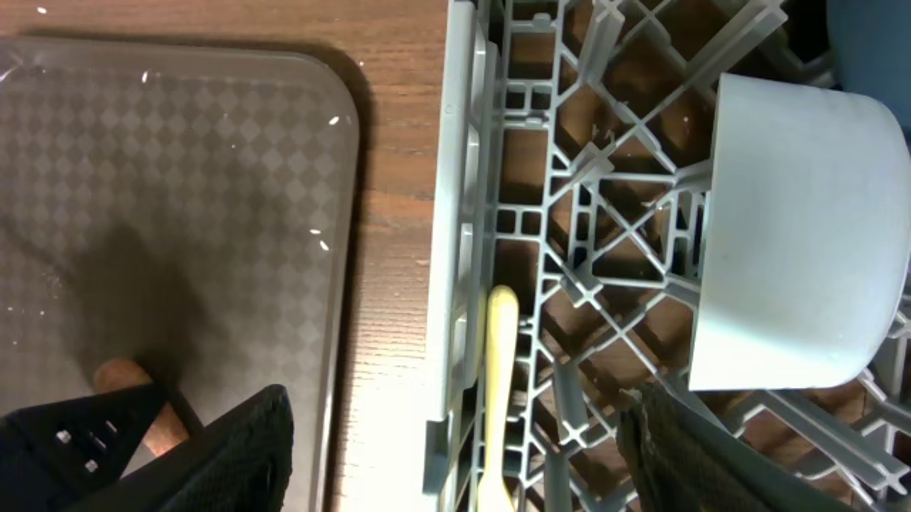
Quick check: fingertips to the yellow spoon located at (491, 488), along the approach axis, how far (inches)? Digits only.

4.3

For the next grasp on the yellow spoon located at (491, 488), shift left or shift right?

right

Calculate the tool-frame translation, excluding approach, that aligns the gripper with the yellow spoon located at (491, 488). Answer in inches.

right: 0.9; down: 6.2

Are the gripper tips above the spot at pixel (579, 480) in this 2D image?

yes

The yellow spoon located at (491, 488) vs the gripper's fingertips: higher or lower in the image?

lower

